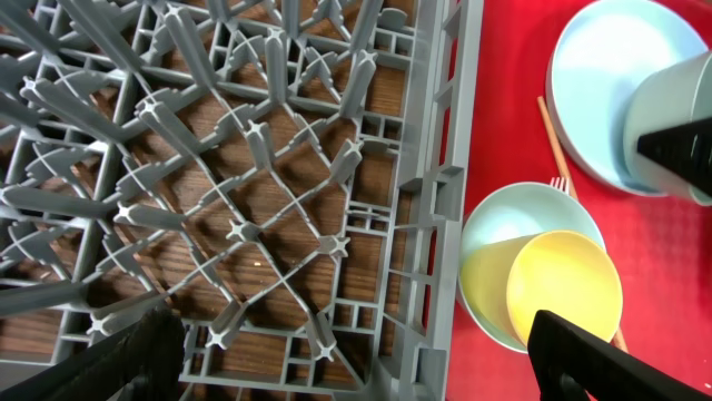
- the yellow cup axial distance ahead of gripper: 0.137 m
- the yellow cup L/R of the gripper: right
